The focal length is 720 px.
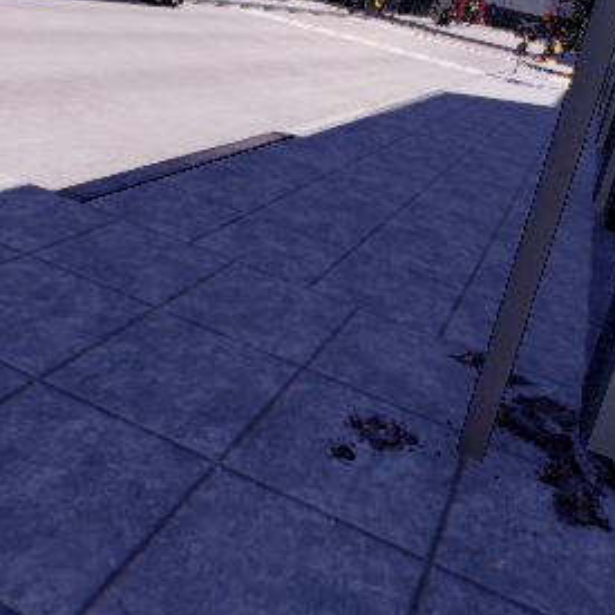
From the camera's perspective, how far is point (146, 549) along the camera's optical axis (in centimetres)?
371

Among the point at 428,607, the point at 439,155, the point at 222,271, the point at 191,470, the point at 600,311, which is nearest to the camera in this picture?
the point at 428,607

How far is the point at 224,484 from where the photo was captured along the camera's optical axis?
419 cm

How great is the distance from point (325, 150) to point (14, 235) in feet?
19.9

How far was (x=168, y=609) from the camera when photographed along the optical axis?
11.3ft

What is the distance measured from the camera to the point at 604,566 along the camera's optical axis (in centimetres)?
422

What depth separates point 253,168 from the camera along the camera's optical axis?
377 inches

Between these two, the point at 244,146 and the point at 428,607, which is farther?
the point at 244,146

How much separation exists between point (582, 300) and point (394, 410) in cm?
364

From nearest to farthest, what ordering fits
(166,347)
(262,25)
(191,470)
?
1. (191,470)
2. (166,347)
3. (262,25)

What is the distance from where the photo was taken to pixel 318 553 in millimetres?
3898

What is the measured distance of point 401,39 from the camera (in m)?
45.0

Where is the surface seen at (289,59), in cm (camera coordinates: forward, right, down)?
(2278, -60, -835)

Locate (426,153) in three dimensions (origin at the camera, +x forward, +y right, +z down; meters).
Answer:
(12.85, 2.21, -2.91)

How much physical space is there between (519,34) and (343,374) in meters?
33.9

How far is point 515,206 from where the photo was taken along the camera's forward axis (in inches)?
423

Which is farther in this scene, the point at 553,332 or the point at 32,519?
the point at 553,332

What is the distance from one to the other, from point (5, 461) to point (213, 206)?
4387 millimetres

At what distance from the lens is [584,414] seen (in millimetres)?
5344

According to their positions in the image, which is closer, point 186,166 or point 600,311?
point 600,311

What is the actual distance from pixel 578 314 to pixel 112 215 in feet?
15.8

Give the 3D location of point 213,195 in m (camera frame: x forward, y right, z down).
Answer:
(8.27, -1.07, -1.35)

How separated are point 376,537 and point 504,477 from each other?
110 cm
